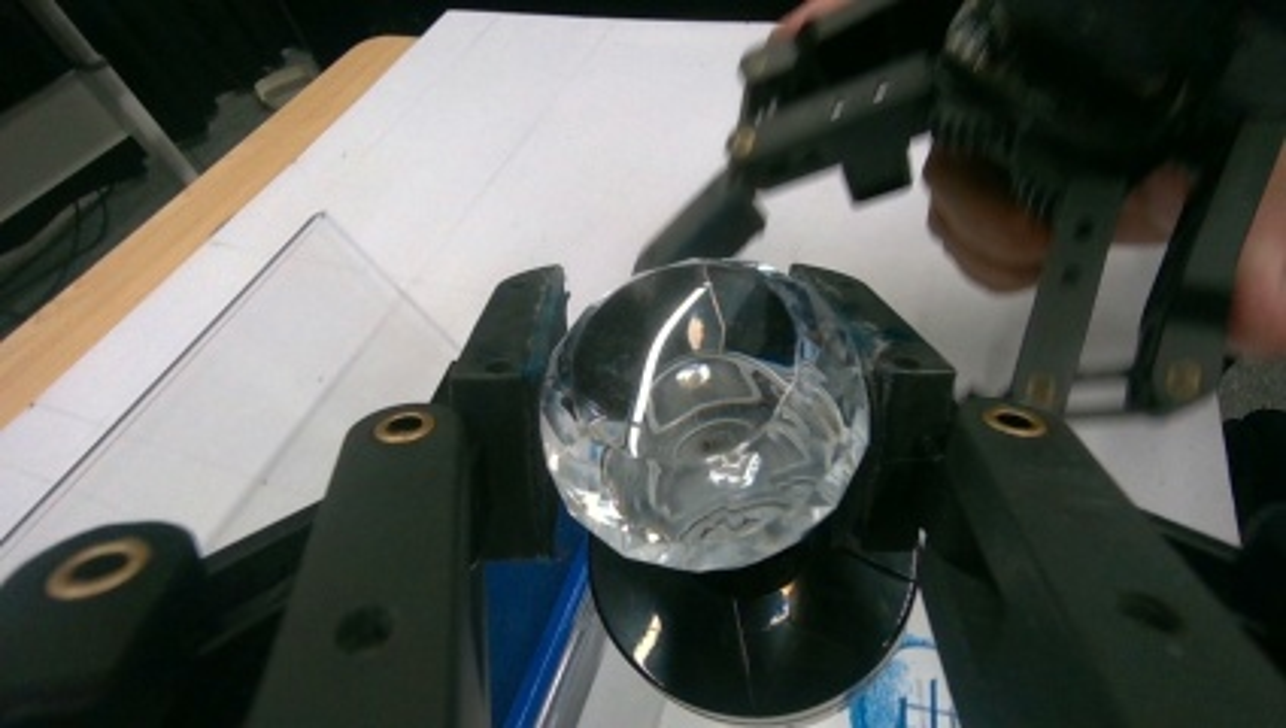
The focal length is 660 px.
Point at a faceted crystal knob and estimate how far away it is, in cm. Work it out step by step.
Pixel: (702, 398)
Endpoints: (544, 415), (865, 415)
Size in the image = 865 - 544 = 321 px
Real size ≈ 4.1 cm
Distance = focal length × real size / size in the image = 660 × 4.1 / 321 = 8.4 cm
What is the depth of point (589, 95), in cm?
42.8
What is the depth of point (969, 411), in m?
0.079
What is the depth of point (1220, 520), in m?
0.211
